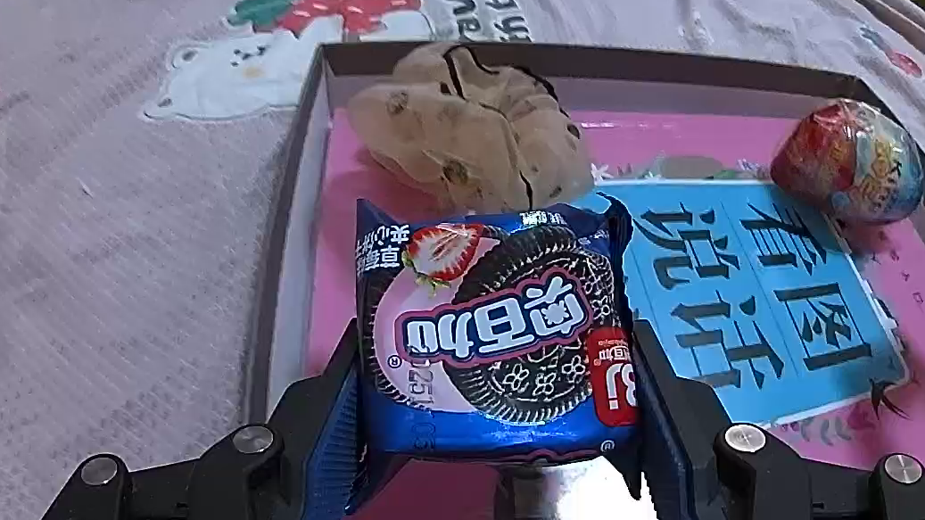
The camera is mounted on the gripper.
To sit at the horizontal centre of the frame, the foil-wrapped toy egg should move left.
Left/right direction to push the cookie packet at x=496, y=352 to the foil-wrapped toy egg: right.
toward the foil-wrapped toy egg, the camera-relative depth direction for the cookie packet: farther
